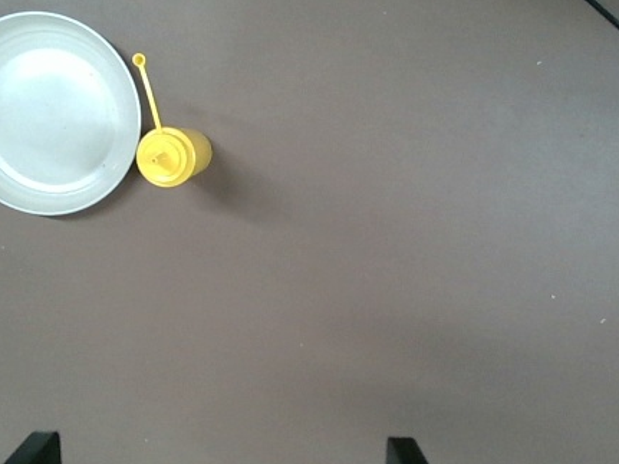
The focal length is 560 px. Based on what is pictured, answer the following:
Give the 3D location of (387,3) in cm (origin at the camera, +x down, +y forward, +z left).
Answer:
(-22.8, 56.7, -7.6)

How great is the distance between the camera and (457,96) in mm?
587

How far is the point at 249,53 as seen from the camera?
0.564m

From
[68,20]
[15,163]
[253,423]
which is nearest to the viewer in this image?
[68,20]

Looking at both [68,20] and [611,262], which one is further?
[611,262]

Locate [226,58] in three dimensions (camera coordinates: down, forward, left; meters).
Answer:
(-0.176, 0.563, 0.085)

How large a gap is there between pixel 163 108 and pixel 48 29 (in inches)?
5.24

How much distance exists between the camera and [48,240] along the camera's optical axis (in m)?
0.580

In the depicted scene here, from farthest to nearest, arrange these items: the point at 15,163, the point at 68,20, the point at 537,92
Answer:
1. the point at 537,92
2. the point at 15,163
3. the point at 68,20

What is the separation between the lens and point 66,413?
0.614 meters

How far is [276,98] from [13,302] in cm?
36.4

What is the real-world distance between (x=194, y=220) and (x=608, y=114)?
17.54 inches

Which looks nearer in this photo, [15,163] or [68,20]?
[68,20]

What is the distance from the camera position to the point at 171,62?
0.560 m

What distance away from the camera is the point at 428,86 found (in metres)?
0.583

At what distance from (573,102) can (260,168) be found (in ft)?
1.084

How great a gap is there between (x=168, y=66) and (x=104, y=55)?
64mm

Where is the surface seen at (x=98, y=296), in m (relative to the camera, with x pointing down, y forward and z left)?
(0.071, 0.594, 0.233)

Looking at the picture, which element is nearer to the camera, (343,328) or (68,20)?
(68,20)

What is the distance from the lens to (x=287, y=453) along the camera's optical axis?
64.1 cm

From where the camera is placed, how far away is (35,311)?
59.1 centimetres

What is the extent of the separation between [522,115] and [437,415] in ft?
1.126

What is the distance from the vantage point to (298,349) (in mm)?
620
